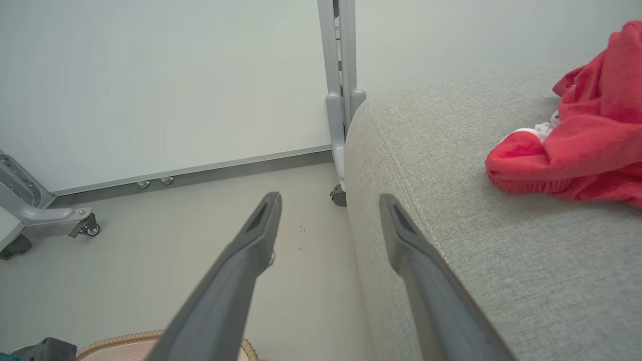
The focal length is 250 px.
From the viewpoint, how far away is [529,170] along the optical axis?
138 mm

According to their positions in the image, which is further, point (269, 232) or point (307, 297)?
point (307, 297)

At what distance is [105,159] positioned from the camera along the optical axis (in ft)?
2.314

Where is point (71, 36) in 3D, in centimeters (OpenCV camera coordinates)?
(-54.6, -31.6, 50.8)

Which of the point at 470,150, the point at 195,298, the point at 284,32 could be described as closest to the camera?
the point at 195,298

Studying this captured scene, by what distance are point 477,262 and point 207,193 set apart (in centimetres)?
76.8

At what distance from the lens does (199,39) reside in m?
0.544

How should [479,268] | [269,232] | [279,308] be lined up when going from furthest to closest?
[279,308] > [479,268] > [269,232]

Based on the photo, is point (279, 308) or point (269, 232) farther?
point (279, 308)

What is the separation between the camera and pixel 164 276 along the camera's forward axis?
0.569m

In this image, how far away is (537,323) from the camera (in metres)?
0.126

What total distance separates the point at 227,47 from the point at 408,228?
0.623 metres

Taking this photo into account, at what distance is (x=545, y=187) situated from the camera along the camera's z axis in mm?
160

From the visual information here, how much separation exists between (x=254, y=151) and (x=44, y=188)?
2.275ft

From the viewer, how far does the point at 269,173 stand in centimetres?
80.8

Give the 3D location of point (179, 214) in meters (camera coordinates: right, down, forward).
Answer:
(-0.410, 0.102, 0.718)

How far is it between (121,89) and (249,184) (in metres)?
0.403

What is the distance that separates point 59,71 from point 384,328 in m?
0.845

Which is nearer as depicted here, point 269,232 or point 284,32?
point 269,232

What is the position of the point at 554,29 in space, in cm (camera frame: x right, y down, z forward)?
(60.0, -38.5, 58.9)

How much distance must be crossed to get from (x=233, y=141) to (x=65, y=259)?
0.563 meters

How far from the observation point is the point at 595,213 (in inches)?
5.86

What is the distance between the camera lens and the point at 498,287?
0.475 feet
